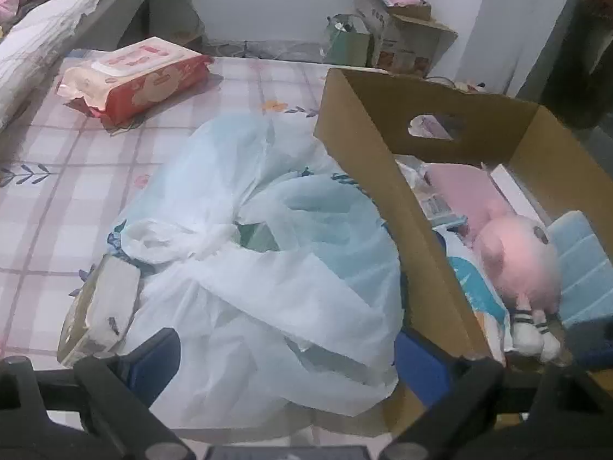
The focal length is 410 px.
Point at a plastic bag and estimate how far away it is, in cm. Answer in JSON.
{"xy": [272, 262], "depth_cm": 19.9}
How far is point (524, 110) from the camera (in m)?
0.417
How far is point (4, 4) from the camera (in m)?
0.599
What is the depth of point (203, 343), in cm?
20.2
